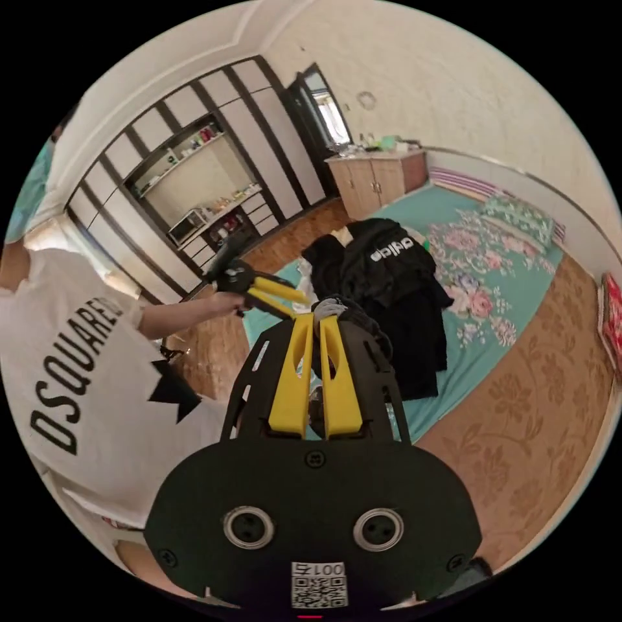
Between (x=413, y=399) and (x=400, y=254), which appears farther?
(x=400, y=254)

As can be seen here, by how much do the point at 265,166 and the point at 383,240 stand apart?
2.685 meters

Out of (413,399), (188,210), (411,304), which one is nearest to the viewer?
(413,399)

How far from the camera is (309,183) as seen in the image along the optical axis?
2691 millimetres

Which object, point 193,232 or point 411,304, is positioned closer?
point 411,304

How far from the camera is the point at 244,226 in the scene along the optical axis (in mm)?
2752

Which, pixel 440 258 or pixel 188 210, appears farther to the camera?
pixel 188 210

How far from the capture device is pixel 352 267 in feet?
2.739

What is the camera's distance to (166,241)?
2.234 m

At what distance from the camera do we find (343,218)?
8.376ft

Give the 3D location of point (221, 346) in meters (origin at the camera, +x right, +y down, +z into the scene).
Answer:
(-1.056, 0.350, 1.973)

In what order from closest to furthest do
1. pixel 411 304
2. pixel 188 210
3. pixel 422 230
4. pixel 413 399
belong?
pixel 413 399 → pixel 411 304 → pixel 422 230 → pixel 188 210

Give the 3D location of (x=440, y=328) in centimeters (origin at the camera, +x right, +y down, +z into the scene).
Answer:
(46.8, 4.5, 56.3)

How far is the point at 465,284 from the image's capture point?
2.075 ft

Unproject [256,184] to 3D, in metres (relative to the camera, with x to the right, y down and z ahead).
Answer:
(-0.905, -2.138, 2.436)

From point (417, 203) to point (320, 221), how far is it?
1879 millimetres

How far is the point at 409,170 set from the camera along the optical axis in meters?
1.156

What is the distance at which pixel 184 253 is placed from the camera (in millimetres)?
2501

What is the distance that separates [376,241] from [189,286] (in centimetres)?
328.5

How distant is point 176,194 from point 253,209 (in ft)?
4.698

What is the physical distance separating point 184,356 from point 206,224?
81.54 inches

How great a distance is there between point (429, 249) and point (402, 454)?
106.3cm

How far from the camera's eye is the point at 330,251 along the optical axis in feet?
3.193
